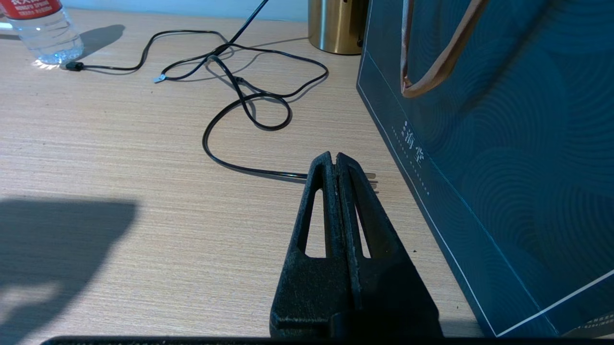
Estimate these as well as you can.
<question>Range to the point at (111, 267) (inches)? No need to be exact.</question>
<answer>9 inches</answer>
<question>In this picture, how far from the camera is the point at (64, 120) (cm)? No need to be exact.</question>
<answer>36 centimeters</answer>
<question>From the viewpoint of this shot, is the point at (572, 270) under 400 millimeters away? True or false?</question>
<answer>True</answer>
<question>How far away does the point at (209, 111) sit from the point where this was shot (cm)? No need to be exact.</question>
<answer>38 centimeters</answer>
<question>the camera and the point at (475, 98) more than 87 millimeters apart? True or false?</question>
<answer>True</answer>
